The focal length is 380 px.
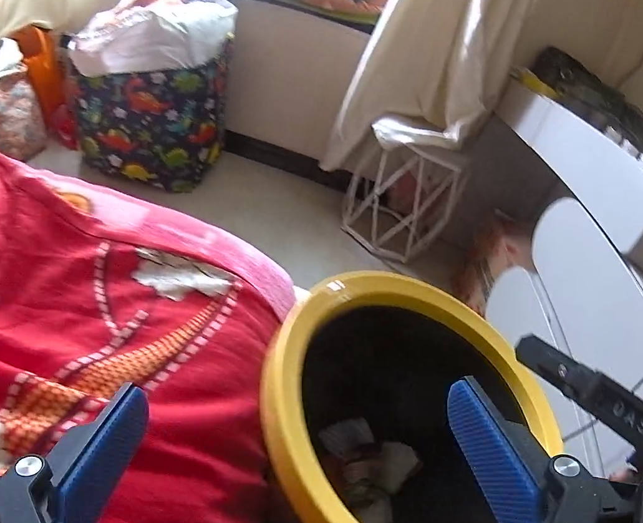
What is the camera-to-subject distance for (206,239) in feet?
1.13

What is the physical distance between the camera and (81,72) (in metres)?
0.85

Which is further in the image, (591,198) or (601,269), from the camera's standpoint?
(591,198)

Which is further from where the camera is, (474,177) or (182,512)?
(474,177)

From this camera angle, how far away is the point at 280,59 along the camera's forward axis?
1.26 meters

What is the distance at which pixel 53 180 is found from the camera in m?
0.33

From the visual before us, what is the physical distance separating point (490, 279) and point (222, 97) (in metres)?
1.03

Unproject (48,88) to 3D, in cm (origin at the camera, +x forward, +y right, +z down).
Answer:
(111.7, -105.4, -71.0)

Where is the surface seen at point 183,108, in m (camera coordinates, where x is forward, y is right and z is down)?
(1.002, -0.393, -0.449)

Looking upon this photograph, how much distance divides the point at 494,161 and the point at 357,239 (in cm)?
61.0

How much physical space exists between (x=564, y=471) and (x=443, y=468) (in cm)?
35.0

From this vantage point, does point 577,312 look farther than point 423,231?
No

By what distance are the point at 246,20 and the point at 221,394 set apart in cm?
135.0

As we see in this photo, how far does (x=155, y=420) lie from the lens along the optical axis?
190 mm

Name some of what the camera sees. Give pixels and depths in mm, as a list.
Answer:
- red blanket (45, 274): 233 mm

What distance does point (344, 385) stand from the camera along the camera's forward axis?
38.6cm

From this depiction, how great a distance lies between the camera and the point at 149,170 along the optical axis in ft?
3.63

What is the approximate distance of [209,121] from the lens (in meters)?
1.14
